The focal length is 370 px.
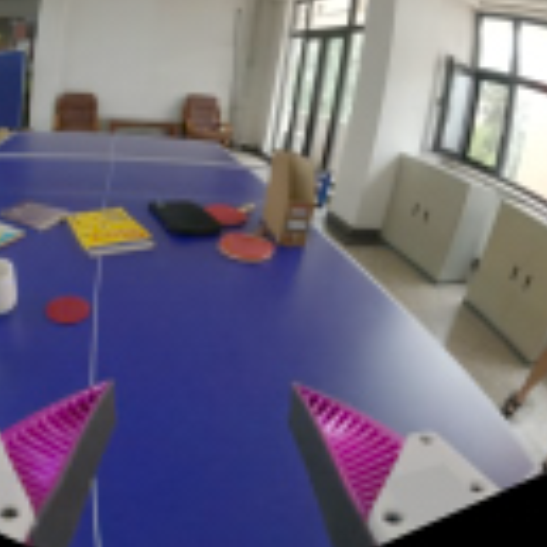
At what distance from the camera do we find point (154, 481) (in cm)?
40.0

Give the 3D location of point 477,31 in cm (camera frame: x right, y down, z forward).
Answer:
(264.5, -274.3, 316.8)

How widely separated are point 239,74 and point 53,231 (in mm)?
6328

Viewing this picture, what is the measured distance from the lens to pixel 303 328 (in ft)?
2.564

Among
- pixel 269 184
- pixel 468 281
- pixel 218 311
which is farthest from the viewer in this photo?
pixel 468 281

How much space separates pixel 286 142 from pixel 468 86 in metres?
3.329

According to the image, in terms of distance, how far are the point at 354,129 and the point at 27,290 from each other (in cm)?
348.0

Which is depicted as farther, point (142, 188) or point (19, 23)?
point (19, 23)

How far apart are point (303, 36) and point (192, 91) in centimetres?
225.7

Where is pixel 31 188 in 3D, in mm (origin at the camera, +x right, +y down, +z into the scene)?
(-904, -317, 1162)

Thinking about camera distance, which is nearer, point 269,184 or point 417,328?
point 417,328

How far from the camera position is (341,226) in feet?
12.457

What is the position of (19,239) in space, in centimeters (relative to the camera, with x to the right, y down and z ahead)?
(-68.1, -8.5, 83.0)

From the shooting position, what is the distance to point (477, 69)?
319.2 centimetres

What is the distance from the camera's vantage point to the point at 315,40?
4865mm

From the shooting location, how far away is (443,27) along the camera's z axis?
3.089 metres

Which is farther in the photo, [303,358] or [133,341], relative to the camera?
[303,358]

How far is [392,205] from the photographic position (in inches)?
141.29

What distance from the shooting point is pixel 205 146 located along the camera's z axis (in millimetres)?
2482

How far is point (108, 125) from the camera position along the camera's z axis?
5.708 m

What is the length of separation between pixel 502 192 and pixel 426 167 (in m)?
0.885

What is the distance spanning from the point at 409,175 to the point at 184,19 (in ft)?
15.953

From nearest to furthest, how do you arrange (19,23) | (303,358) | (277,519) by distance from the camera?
(277,519)
(303,358)
(19,23)
